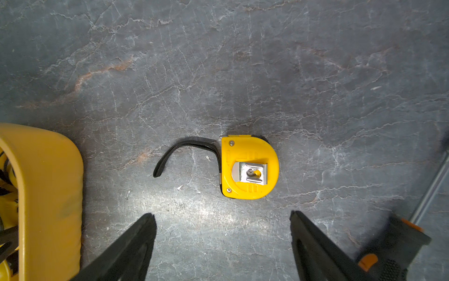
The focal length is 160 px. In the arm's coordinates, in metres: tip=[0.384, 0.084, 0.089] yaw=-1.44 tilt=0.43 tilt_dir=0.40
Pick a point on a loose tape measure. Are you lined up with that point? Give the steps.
Loose tape measure: at (250, 167)
Spot straight below the gripper: (229, 189)
Offset right in the picture ≈ 0.019 m
Offset up in the picture ≈ 0.022 m
Picture right, in the arm's axes = (cos(yaw), sin(yaw)) = (cos(-1.44), sin(-1.44)) = (0.130, -0.991)
Picture up, in the arm's axes = (-sin(yaw), cos(yaw)) = (0.991, 0.130)
Move = offset right × picture right + offset up × picture up = 0.019 × (0.130, -0.991) + 0.022 × (0.991, 0.130) = (0.024, -0.016) m
New position = tip + move = (0.384, 0.084) + (0.024, -0.016) = (0.408, 0.068) m
Length of the move = √(0.024² + (-0.016)²) = 0.029 m
Lined up (within 0.02 m)? 0.029 ≥ 0.02, so no
